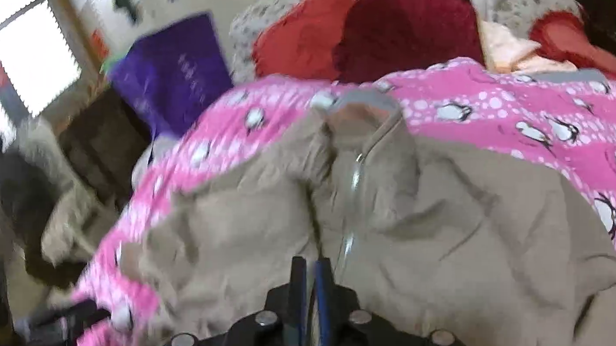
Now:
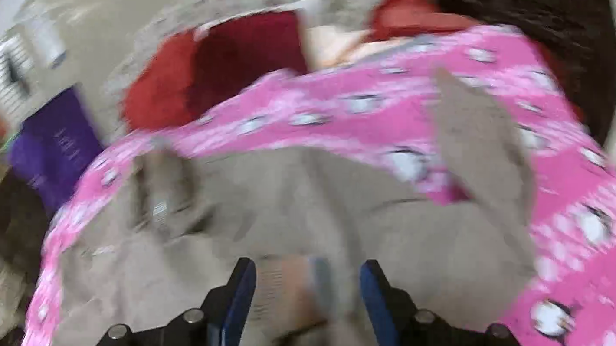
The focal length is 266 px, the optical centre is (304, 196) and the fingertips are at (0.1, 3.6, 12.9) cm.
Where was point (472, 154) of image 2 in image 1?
out of view
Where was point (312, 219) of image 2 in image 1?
[556, 254]
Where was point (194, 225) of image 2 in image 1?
[412, 217]
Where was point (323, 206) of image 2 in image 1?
[569, 244]
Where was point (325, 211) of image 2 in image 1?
[567, 251]
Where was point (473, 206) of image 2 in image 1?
out of view
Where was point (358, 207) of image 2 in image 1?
[580, 252]
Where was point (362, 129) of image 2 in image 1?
[574, 164]
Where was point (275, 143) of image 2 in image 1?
[509, 150]
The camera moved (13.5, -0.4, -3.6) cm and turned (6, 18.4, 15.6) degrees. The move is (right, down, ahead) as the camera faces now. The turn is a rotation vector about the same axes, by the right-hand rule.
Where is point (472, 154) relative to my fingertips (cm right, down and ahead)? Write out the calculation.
Same point in image 1: out of view, so can't triangulate
Estimated depth: about 21.6 cm
Right of the camera: about 16.1 cm
Down from the camera: about -4.0 cm
From the fingertips = (right, down, depth) - fingertips = (16.1, -4.0, 21.6) - (0.1, 3.6, 12.9) = (16.0, -7.6, 8.7) cm
Between the fingers? no
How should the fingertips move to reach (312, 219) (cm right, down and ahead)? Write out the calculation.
Same point in image 1: (556, 254)
Lens distortion: too large to triangulate
Estimated depth: about 20.2 cm
Right of the camera = (x - centre x) * depth / focal length = (312 - 304) * 20.2 / 266 = 0.6 cm
Down from the camera = (y - centre y) * depth / focal length = (219 - 196) * 20.2 / 266 = 1.7 cm
From the fingertips = (right, down, depth) - fingertips = (0.6, 1.7, 20.2) - (0.1, 3.6, 12.9) = (0.5, -1.9, 7.3) cm
Between the fingers? no
